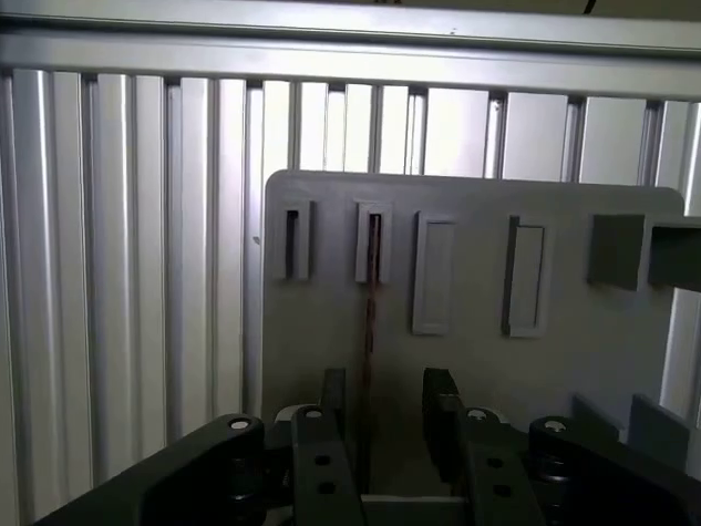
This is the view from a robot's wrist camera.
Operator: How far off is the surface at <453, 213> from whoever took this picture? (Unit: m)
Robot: Approximately 0.209 m
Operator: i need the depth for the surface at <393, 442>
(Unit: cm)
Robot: Approximately 22.4 cm
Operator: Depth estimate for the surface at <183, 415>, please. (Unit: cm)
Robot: Approximately 22.8 cm
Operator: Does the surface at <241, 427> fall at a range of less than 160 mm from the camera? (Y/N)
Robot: Y
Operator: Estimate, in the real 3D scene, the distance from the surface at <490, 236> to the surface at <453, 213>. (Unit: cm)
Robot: Approximately 2.1 cm
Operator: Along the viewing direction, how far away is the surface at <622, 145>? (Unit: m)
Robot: Approximately 0.217 m
